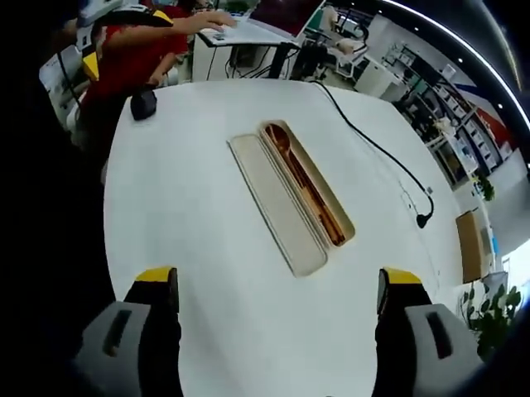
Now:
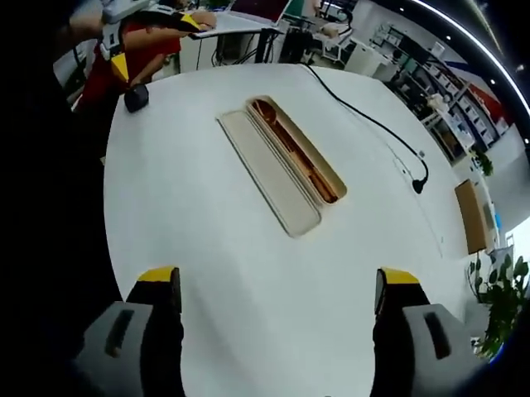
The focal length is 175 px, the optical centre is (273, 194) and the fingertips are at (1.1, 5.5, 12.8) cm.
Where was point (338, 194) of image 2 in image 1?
[345, 235]
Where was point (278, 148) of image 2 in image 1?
[290, 182]
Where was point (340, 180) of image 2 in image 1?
[349, 220]
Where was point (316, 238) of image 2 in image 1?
[321, 278]
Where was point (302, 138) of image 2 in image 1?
[315, 172]
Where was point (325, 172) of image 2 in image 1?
[334, 211]
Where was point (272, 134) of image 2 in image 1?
[284, 165]
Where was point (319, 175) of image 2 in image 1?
[329, 214]
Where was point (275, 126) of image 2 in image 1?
[288, 156]
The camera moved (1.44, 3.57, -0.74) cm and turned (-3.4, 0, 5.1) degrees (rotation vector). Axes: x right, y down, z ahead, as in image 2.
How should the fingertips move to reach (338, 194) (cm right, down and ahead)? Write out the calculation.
Same point in image 1: (345, 235)
Lens distortion: too large to triangulate
Depth by eye ≈ 24.6 cm
Right of the camera ≈ 9.5 cm
Down from the camera ≈ 0.1 cm
Offset = (right, down, depth) - fingertips = (9.5, 0.1, 24.6) - (1.1, 5.5, 12.8) = (8.4, -5.4, 11.8) cm
Between the fingers? no
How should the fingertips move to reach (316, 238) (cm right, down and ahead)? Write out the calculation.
Same point in image 1: (321, 278)
Lens distortion: too large to triangulate
Depth by eye ≈ 22.2 cm
Right of the camera ≈ 5.7 cm
Down from the camera ≈ 5.9 cm
Offset = (right, down, depth) - fingertips = (5.7, 5.9, 22.2) - (1.1, 5.5, 12.8) = (4.6, 0.4, 9.4) cm
Between the fingers? no
